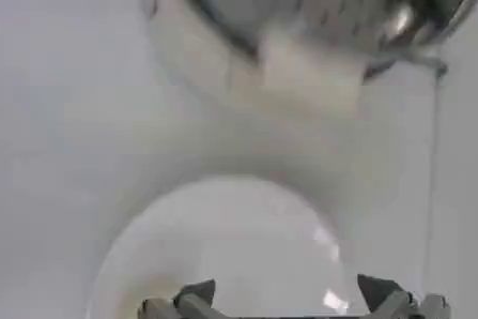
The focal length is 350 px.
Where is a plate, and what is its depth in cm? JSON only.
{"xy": [216, 236], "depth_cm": 41.8}
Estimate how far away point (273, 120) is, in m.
0.454
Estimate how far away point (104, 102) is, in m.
0.375
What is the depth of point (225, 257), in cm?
42.2
